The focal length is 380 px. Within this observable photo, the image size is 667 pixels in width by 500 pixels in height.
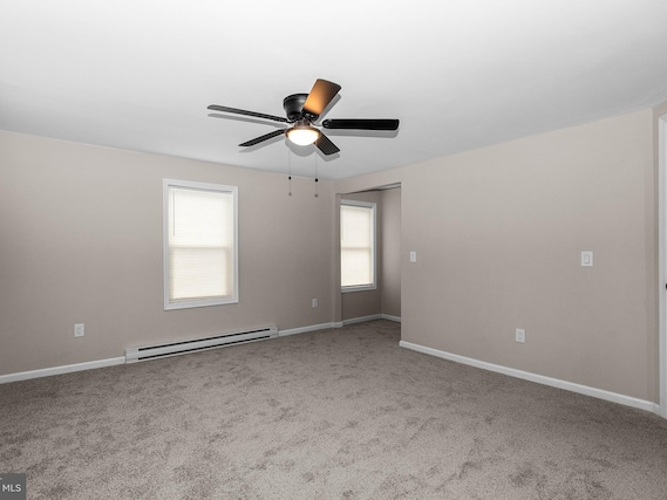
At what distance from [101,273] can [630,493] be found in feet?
14.8

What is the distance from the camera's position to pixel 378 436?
2.51m

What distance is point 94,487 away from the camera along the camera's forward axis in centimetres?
191

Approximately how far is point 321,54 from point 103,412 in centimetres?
295

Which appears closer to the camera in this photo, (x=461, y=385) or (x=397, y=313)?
(x=461, y=385)

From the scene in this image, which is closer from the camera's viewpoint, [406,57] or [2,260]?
[406,57]

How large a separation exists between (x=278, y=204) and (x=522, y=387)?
3.62 meters

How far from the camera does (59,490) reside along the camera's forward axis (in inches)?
74.2

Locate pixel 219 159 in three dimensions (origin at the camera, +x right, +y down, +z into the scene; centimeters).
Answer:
(-137, -109, 449)

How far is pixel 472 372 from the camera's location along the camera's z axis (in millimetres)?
3837

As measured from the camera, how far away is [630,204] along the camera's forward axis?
3071 mm

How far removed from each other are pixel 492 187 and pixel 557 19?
2.24 metres

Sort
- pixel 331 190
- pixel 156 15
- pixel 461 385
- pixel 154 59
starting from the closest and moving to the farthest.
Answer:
1. pixel 156 15
2. pixel 154 59
3. pixel 461 385
4. pixel 331 190

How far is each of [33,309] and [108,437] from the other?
188cm

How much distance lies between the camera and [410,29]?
1893 mm

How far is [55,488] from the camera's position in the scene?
1890 mm

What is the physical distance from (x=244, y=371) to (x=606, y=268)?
133 inches

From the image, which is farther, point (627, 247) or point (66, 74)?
point (627, 247)

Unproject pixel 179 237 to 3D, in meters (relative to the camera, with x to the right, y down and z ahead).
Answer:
(-1.85, -0.15, 4.46)

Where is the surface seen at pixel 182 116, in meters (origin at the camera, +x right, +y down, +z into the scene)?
(-1.24, -1.09, 3.03)

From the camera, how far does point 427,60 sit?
2.20 metres

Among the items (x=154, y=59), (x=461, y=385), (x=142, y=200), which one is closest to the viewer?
(x=154, y=59)

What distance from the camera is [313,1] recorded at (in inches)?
65.6
